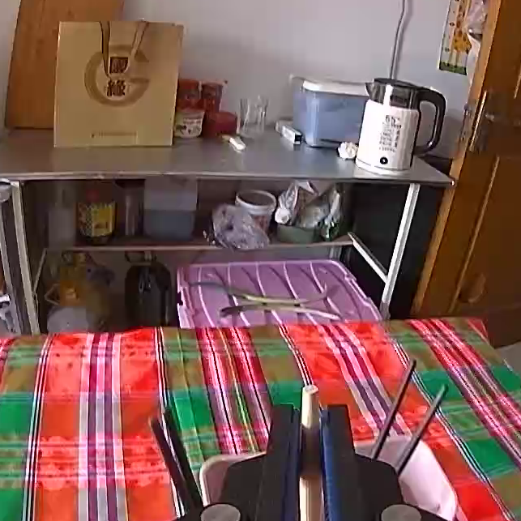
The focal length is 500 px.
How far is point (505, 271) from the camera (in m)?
1.685
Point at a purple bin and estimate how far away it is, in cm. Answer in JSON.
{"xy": [271, 291], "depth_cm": 142.9}
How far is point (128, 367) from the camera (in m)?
0.520
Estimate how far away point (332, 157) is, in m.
1.322
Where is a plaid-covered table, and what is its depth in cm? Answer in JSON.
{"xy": [12, 453], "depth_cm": 38.9}
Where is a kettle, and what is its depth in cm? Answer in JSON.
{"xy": [397, 125], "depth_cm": 118.4}
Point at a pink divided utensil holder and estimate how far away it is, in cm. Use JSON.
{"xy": [433, 485], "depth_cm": 30.1}
